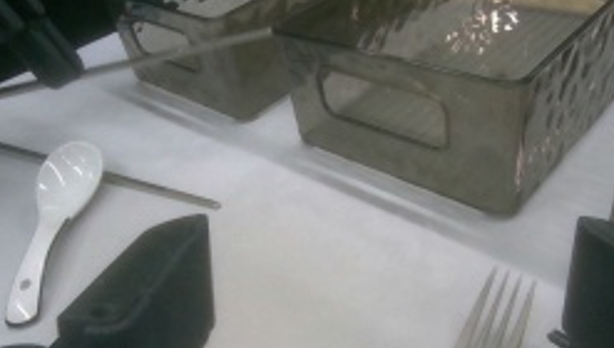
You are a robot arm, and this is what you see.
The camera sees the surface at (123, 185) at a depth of 35 cm.
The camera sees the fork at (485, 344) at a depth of 21 cm.
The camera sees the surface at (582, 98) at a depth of 28 cm.
